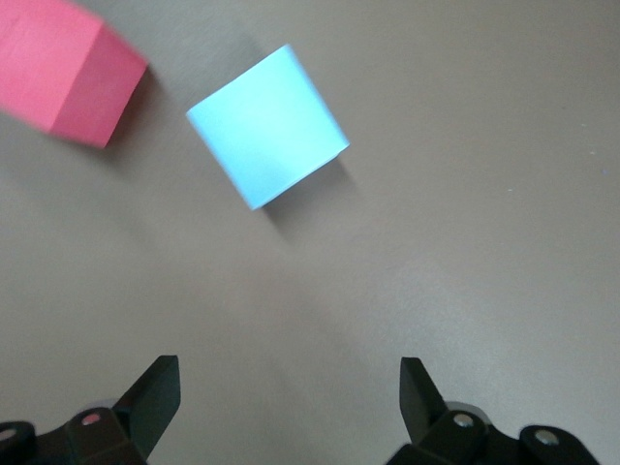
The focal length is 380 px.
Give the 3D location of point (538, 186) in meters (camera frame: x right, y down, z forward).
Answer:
(0.160, -0.036, 0.265)

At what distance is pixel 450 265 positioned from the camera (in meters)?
0.27

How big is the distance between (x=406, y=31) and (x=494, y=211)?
13.7 centimetres

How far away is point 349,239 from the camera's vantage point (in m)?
0.26

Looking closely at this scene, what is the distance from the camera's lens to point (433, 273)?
268 mm

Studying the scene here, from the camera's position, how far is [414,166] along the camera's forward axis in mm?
257

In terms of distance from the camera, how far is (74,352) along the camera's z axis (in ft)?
0.85

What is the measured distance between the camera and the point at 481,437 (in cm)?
9.8

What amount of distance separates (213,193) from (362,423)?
0.20 m

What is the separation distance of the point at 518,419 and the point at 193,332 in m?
0.26

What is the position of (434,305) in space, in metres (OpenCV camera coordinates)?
(0.088, 0.050, 0.271)

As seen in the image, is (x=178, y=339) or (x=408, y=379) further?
(x=178, y=339)

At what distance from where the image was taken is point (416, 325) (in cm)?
27.2

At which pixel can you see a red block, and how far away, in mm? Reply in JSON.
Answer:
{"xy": [63, 81], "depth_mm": 185}

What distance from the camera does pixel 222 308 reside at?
10.30 inches

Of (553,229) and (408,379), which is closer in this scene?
(408,379)

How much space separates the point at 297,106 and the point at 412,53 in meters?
0.11
